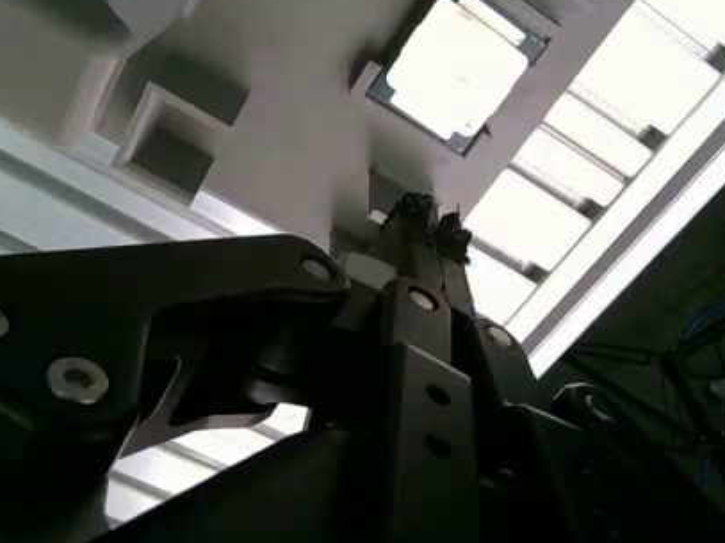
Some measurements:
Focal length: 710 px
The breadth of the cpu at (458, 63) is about 4.4 centimetres.
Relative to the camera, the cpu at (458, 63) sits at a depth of 26.6 centimetres.
